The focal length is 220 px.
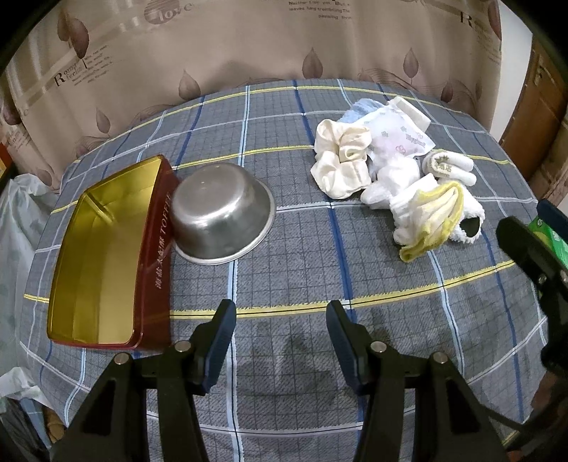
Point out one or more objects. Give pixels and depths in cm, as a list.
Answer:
- tin (95, 256): 22.8 cm

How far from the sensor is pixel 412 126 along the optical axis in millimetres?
219

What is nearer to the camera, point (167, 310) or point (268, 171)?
point (167, 310)

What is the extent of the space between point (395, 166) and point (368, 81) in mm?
393

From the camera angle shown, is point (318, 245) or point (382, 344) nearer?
point (382, 344)

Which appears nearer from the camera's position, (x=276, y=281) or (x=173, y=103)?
(x=276, y=281)

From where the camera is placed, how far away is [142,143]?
35.2 cm

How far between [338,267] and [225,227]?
110 mm

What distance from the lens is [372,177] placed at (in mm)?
235

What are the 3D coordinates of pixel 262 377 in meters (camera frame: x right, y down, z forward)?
(-0.014, 0.106, 0.151)

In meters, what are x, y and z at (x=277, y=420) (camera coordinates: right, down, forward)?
(-0.002, 0.137, 0.129)

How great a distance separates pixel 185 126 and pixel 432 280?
1.544 feet

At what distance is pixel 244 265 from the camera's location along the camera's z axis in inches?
8.05

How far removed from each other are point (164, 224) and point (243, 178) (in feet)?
0.33

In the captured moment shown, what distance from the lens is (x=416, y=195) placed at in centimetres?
15.3

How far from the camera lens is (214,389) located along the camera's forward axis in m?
0.15

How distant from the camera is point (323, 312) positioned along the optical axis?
6.86 inches

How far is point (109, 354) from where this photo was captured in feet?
0.54
